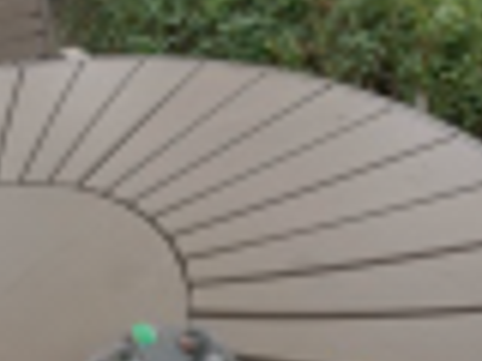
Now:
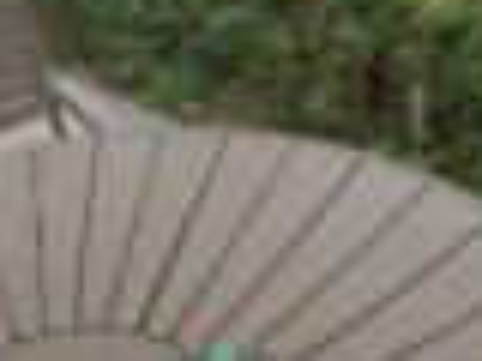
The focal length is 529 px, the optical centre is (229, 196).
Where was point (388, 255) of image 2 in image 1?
[341, 150]
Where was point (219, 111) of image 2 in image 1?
hidden
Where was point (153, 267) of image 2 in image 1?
[106, 143]
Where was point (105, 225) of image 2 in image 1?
[71, 114]
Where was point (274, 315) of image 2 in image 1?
[213, 182]
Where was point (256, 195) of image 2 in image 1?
[219, 101]
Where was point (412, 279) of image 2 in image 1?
[362, 168]
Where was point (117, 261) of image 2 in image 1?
[74, 138]
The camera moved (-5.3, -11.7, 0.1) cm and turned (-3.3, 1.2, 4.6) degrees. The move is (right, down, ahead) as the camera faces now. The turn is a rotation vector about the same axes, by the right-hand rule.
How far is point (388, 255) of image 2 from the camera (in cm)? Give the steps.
Match in image 1: (341, 150)
Lens distortion: too large to triangulate
Estimated depth: about 41.9 cm
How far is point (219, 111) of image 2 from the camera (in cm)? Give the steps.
Match in image 1: hidden, so can't triangulate
Estimated depth: about 225.9 cm
